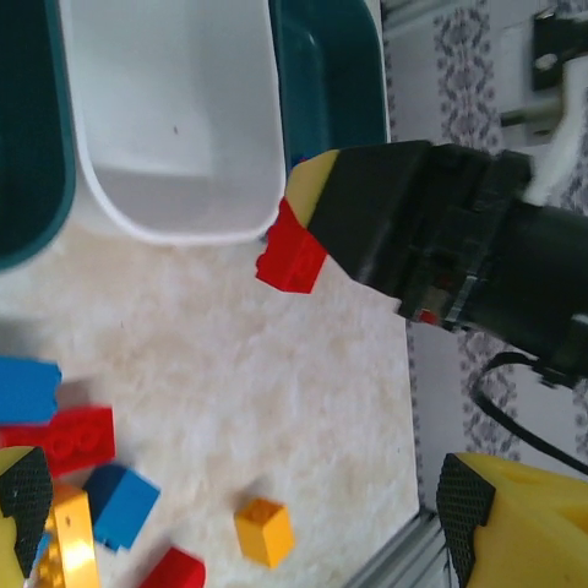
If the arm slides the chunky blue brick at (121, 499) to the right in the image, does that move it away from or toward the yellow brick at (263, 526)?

toward

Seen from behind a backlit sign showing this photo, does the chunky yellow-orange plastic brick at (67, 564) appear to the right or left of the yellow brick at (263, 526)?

right

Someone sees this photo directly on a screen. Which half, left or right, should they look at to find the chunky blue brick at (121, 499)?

left

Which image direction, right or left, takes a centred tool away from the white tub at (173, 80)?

right

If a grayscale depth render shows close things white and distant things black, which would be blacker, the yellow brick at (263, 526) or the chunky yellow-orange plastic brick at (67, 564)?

the yellow brick

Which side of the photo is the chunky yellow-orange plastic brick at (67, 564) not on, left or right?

right

